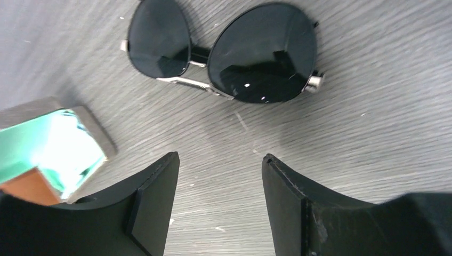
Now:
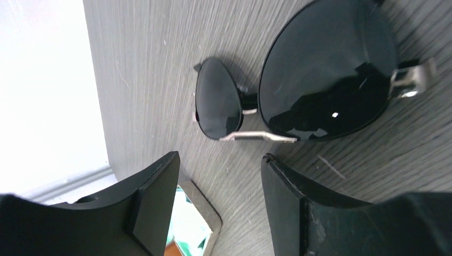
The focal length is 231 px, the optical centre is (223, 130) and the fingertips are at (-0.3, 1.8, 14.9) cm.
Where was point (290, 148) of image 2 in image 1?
[214, 100]
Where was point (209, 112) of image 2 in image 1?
[142, 45]
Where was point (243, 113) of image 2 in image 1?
[191, 63]
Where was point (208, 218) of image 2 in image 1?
[104, 147]
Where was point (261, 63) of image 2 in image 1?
[213, 24]
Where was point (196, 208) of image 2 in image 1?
[91, 136]
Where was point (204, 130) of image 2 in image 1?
[134, 63]
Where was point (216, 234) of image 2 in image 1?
[107, 162]
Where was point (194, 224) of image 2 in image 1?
[85, 152]
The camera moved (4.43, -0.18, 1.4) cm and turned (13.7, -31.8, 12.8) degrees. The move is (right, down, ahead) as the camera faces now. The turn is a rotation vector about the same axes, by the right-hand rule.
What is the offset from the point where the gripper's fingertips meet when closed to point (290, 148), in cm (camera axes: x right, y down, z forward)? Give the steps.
Same point in image 1: (214, 100)
Lens distortion: small
With the camera's turn undone = (214, 100) rotated by (-13.7, 31.8, -12.8) degrees = (352, 143)
Shift in x = 352 − 290 = 62 px
Pixels from centre = 352 − 223 = 129 px
Depth = (focal length × move right − pixels from centre × move ahead) / shift = (231 × 4.43 − 129 × 1.4) / 62 = (1023.33 − 180.6) / 62 = 842.73 / 62 = 13.6 cm
Right of the camera = (x − centre x) × depth / focal length = (290 − 223) × 13.6 / 231 = 3.9 cm
Down from the camera = (y − centre y) × depth / focal length = (148 − 130) × 13.6 / 231 = 1.1 cm
Offset = (right, down, depth) − fingertips = (3.9, 1.1, 13.6) − (-0.3, 1.8, 14.9) = (4.2, -0.7, -1.3) cm
Is that point where the fingertips would close? maybe
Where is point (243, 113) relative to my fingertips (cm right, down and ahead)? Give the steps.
Same point in image 1: (191, 63)
Lens distortion: small
With the camera's turn undone = (191, 63) rotated by (-13.7, 31.8, -12.8) degrees = (315, 112)
Shift in x = 315 − 243 = 72 px
Pixels from centre = 315 − 223 = 92 px
Depth = (focal length × move right − pixels from centre × move ahead) / shift = (231 × 4.43 − 92 × 1.4) / 72 = (1023.33 − 128.8) / 72 = 894.53 / 72 = 12.4 cm
Right of the camera = (x − centre x) × depth / focal length = (243 − 223) × 12.4 / 231 = 1.1 cm
Down from the camera = (y − centre y) × depth / focal length = (113 − 130) × 12.4 / 231 = -0.9 cm
Offset = (right, down, depth) − fingertips = (1.1, -0.9, 12.4) − (-0.3, 1.8, 14.9) = (1.4, -2.7, -2.5) cm
Is that point where the fingertips would close? no
